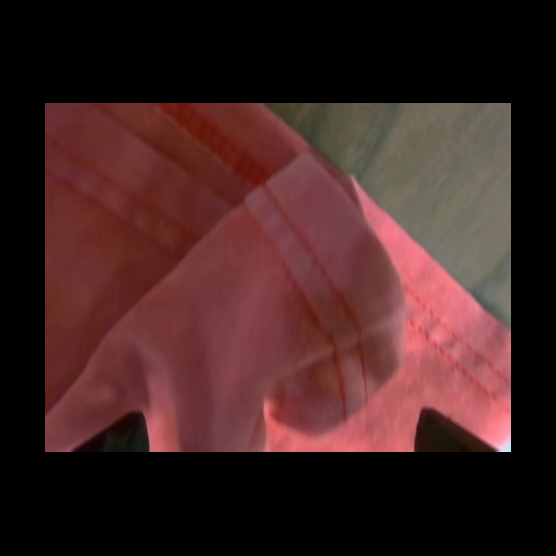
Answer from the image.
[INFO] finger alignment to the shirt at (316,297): Right: 0.9 cm / up: 3.4 cm.
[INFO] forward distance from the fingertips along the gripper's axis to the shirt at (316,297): 1.4 cm.
